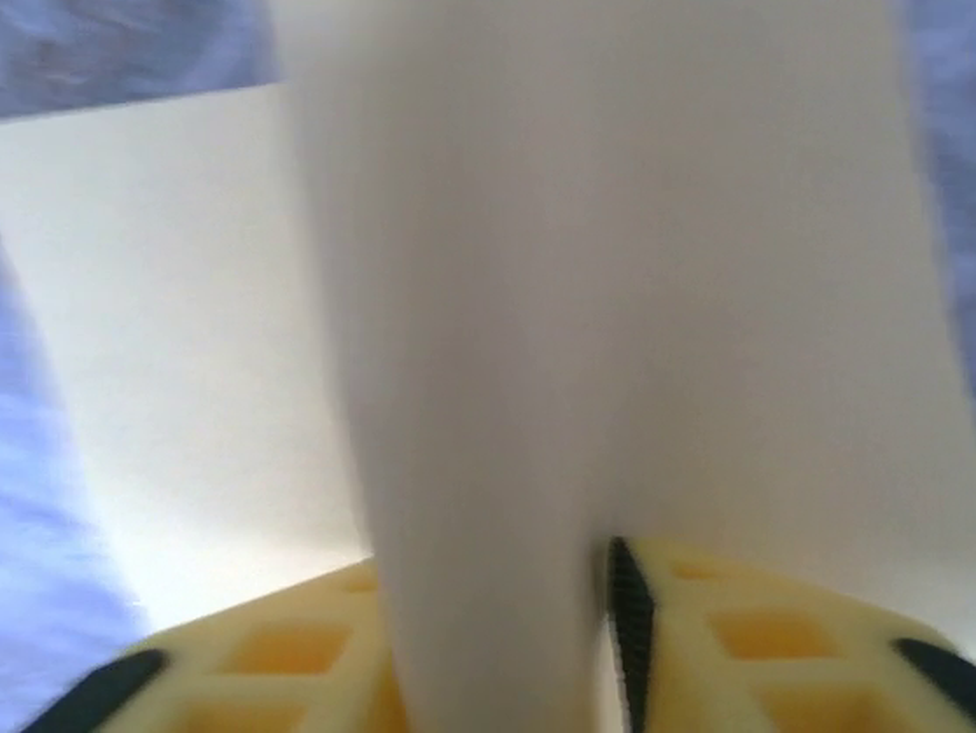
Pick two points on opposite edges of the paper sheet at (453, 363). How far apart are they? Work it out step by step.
Physical size ≈ 12.3 cm
Opposite edges: (80, 445), (933, 260)
Size in the image = sqrt((933 - 80)^2 + (445 - 260)^2) = 873 px
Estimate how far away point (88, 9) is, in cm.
8.2
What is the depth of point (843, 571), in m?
0.095
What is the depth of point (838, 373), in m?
0.086
